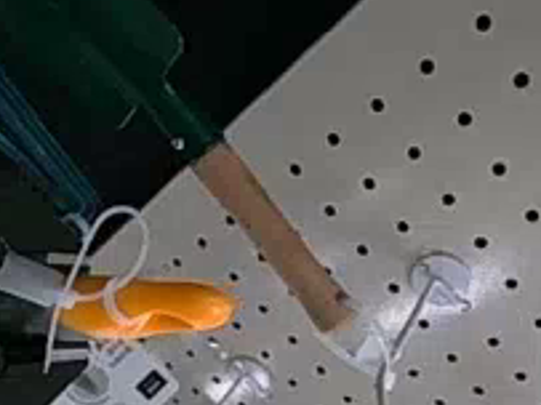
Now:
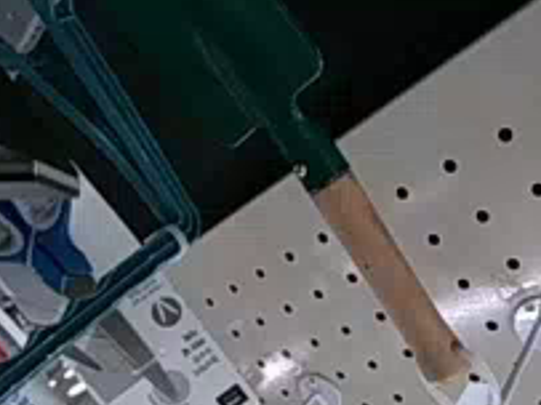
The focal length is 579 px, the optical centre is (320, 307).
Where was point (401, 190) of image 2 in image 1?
[294, 167]
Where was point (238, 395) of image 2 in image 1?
[157, 380]
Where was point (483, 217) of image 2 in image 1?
[370, 184]
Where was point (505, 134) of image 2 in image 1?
[377, 105]
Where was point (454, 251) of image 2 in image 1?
[349, 220]
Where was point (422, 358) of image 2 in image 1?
[311, 310]
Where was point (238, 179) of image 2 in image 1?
[146, 173]
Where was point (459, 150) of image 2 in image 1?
[340, 123]
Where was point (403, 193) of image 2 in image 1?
[296, 169]
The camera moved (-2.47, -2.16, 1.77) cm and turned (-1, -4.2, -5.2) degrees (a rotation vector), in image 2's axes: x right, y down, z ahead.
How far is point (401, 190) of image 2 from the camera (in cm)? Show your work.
Same point in image 1: (294, 167)
Lens distortion: small
Corrected for the turn = (294, 167) rotated by (1, 4.2, 5.2) degrees = (350, 156)
Shift in x = 350 - 401 = -51 px
Pixels from centre = 350 - 320 = 30 px
Depth = (focal length * move right - pixels from centre * move ahead) / shift = (579 * (-2.47) - 30 * 1.77) / (-51) = (-1430.13 - 53.1) / (-51) = -1483.23 / (-51) = 29.1 cm
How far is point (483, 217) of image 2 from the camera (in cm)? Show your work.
Same point in image 1: (370, 184)
Lens distortion: small
Corrected for the turn = (370, 184) rotated by (1, 4.2, 5.2) degrees = (425, 179)
Shift in x = 425 - 483 = -58 px
Pixels from centre = 425 - 320 = 105 px
Depth = (focal length * move right - pixels from centre * move ahead) / shift = (579 * (-2.47) - 105 * 1.77) / (-58) = (-1430.13 - 185.85) / (-58) = -1615.98 / (-58) = 27.9 cm
